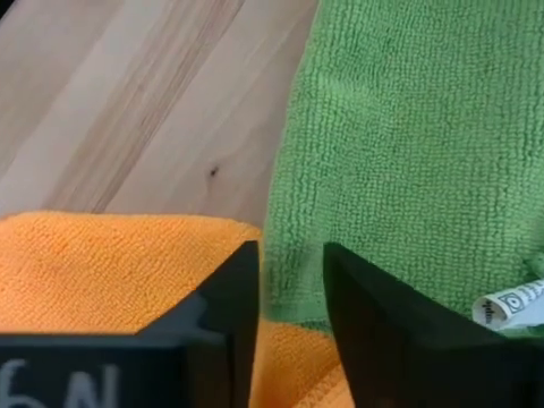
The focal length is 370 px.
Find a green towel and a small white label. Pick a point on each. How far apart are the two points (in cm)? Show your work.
Green towel: pixel (445, 169), depth ≈ 12.5 cm
Small white label: pixel (508, 309), depth ≈ 11.0 cm
Difference in the image plane ≈ 4.5 cm
Depth difference = 12.5 - 11.0 = 1.5 cm
Distance = √(difference in the image plane² + depth difference²) = √(4.5² + 1.5²) = 4.7 cm
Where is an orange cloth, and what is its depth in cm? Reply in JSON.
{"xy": [58, 272], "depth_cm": 12.8}
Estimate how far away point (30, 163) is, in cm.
15.3
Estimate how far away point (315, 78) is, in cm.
12.7
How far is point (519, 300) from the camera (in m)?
0.111
